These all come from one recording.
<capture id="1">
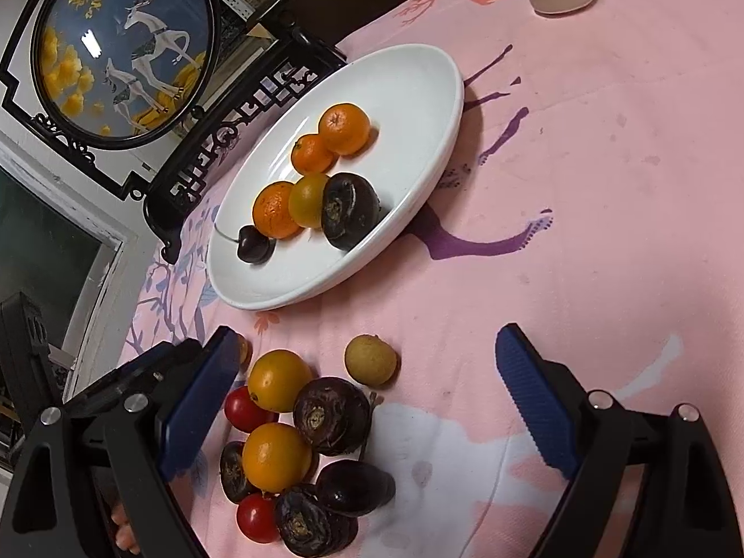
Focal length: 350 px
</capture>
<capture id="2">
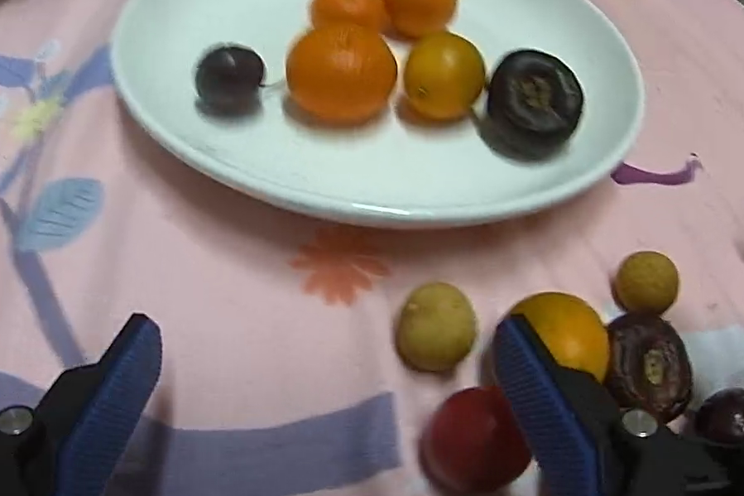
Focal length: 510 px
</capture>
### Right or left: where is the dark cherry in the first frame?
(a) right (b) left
b

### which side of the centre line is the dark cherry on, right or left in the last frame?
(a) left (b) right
a

